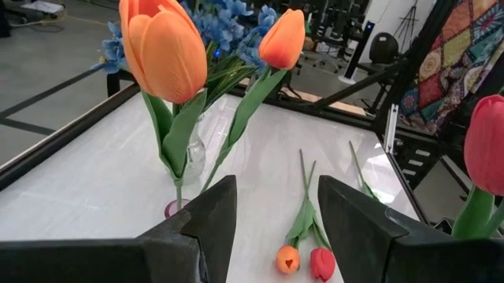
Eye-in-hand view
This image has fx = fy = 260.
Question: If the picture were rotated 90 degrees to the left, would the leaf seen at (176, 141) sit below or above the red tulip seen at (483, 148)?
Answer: below

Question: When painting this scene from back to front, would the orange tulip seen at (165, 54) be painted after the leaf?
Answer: yes

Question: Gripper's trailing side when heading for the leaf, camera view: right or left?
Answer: right

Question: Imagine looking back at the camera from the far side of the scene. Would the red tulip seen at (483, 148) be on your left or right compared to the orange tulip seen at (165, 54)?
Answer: left

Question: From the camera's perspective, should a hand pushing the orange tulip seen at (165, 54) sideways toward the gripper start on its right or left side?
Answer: left

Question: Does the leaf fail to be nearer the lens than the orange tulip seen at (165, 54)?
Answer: yes

